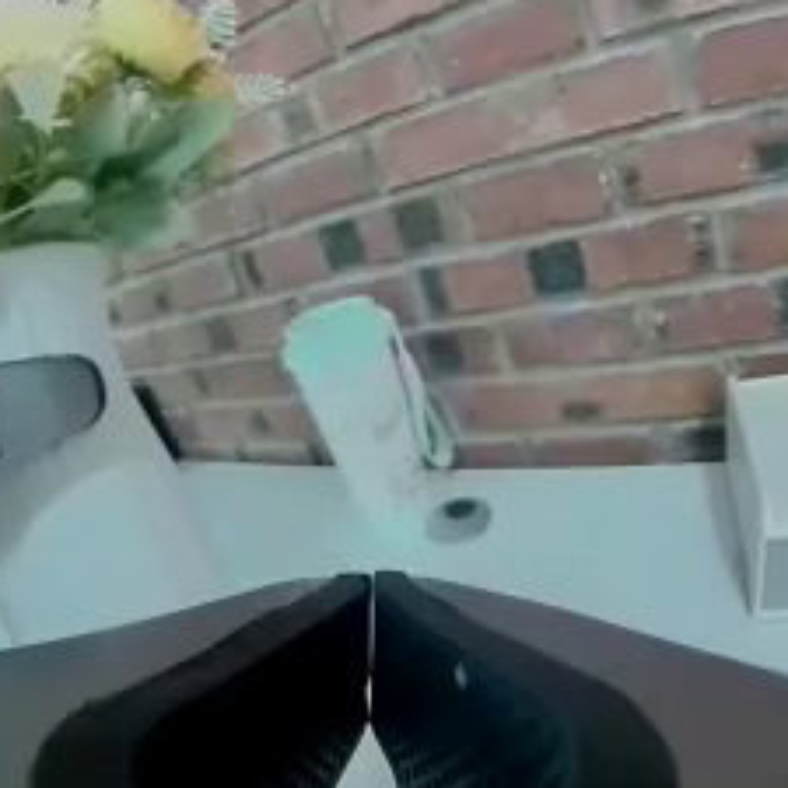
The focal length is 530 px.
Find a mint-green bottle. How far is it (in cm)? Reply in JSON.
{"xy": [358, 397], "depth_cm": 40.1}
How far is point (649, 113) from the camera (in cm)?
31.8
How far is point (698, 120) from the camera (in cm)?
30.6
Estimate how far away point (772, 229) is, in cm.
30.9
